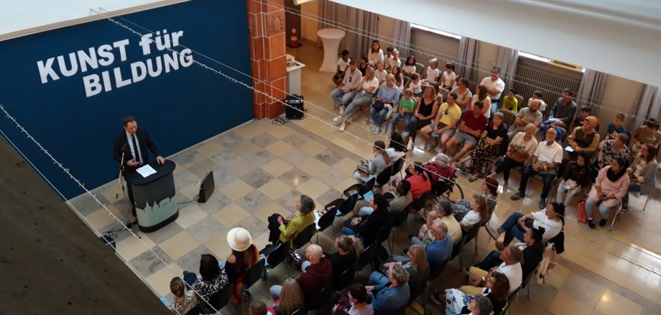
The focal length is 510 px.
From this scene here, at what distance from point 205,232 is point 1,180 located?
5.28m

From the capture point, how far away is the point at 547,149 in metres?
6.77

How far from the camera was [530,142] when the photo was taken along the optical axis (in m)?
6.95

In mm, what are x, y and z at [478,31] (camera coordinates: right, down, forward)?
(1409, -1204, 4852)

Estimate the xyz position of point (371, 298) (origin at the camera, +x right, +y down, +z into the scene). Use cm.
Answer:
(37, 129, 464)

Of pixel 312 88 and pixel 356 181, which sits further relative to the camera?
pixel 312 88

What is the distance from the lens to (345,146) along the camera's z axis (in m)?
8.30

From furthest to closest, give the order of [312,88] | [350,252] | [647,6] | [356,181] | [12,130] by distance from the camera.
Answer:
[312,88] > [356,181] > [12,130] > [350,252] > [647,6]

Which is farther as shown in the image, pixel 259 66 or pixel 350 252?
pixel 259 66

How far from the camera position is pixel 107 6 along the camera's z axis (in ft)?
21.0

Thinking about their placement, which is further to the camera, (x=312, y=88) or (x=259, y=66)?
(x=312, y=88)

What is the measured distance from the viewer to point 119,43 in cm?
661

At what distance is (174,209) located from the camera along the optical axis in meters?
6.47

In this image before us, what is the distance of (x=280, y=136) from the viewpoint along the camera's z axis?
8.49 meters

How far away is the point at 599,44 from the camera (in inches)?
162

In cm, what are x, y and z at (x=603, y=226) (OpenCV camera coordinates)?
(352, 89, 656)

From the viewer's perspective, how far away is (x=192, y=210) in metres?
6.72

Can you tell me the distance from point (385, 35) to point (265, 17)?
3664 mm

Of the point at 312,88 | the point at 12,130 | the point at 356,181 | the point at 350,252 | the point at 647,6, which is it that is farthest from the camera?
the point at 312,88

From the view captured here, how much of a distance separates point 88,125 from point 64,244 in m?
6.22

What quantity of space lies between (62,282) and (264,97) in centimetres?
790

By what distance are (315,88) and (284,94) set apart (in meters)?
1.42

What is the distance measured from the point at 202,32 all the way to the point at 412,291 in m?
4.96
